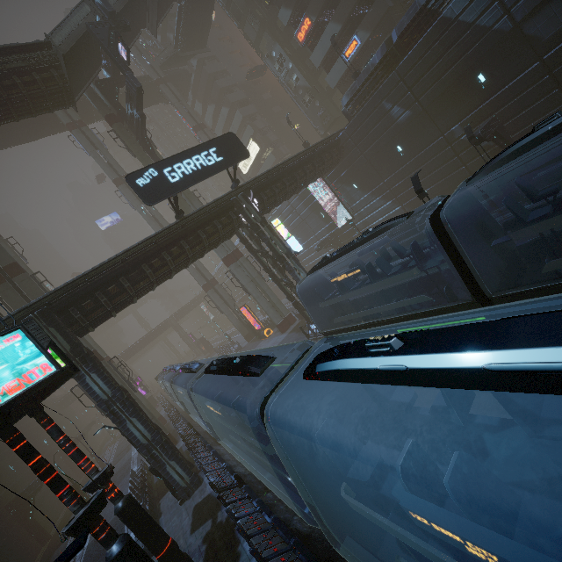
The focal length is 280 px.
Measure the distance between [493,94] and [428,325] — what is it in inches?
726

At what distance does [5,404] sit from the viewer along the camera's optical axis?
19.4ft

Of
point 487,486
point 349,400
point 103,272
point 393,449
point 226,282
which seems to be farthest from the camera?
point 226,282

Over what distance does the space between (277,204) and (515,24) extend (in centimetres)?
1751

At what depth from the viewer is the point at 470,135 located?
16.3 metres

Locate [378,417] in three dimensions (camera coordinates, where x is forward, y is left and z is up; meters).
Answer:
(5.18, -1.80, -2.52)

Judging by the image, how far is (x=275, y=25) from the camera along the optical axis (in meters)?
36.8

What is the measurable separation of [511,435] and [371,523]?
11.1 ft

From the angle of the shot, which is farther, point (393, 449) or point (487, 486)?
point (393, 449)

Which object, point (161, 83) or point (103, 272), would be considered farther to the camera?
point (161, 83)

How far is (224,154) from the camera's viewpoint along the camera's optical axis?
57.9 ft

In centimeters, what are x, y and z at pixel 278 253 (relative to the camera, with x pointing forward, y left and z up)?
(2072, 16, 204)

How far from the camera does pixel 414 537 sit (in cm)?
291

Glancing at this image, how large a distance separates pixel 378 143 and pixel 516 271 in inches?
776

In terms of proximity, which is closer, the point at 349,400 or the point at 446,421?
the point at 446,421

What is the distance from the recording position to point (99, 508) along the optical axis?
6395mm

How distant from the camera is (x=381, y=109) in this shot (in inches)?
897

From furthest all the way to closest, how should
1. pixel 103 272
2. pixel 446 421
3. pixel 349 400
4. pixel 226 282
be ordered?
pixel 226 282 → pixel 103 272 → pixel 349 400 → pixel 446 421

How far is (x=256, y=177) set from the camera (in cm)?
2039

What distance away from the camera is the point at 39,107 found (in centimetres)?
2250

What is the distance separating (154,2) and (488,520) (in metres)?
43.7

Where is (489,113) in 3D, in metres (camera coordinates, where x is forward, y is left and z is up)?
(18.67, -13.86, 11.12)

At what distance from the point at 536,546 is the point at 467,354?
1669 millimetres
